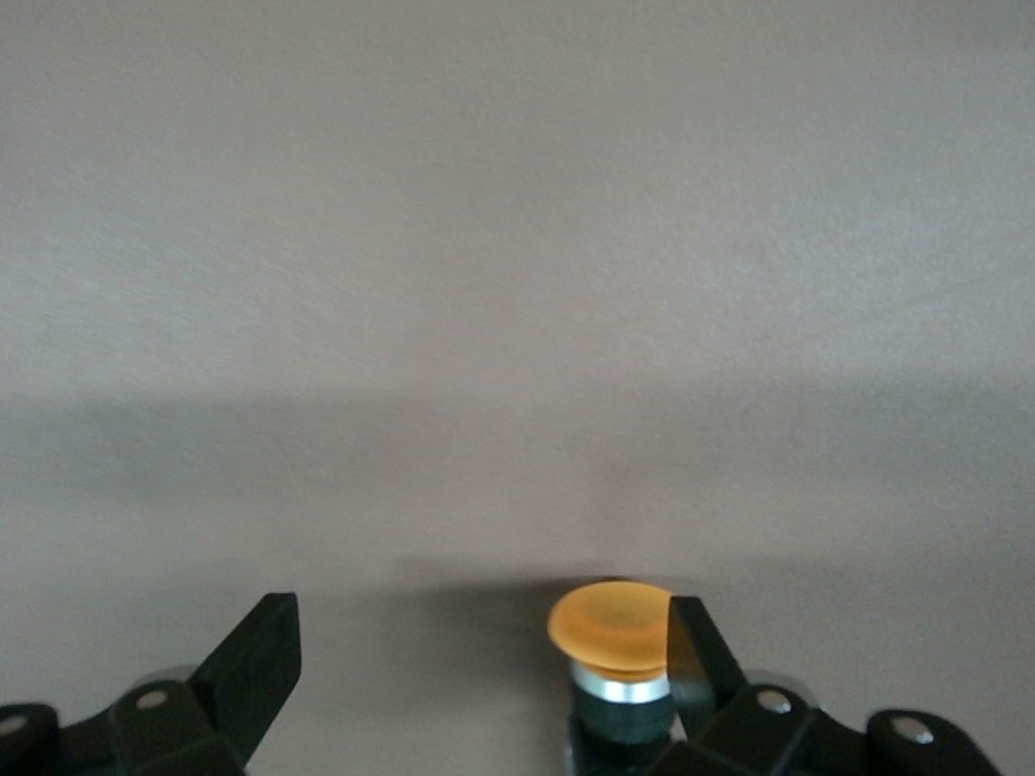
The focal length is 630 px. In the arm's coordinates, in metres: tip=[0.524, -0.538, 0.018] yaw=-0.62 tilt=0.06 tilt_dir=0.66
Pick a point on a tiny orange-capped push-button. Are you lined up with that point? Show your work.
Tiny orange-capped push-button: pixel (612, 629)
Spot straight below the gripper: (486, 601)
Gap right in the picture: about 0.033 m
Gap up in the picture: about 0.002 m
Picture right, in the arm's axes = (cos(yaw), sin(yaw)) = (cos(-0.62), sin(-0.62)) = (0.814, -0.581)
Picture up, in the arm's axes = (-sin(yaw), cos(yaw)) = (0.581, 0.814)
Move = gap right * picture right + gap up * picture up = 0.033 * (0.814, -0.581) + 0.002 * (0.581, 0.814) = (0.028, -0.018) m
Target = tip + move = (0.524, -0.538) + (0.028, -0.018) = (0.552, -0.556) m
Distance to move = sqrt(0.028^2 + (-0.018)^2) = 0.033 m
Lined up (within 0.02 m)? 0.033 >= 0.02, so no
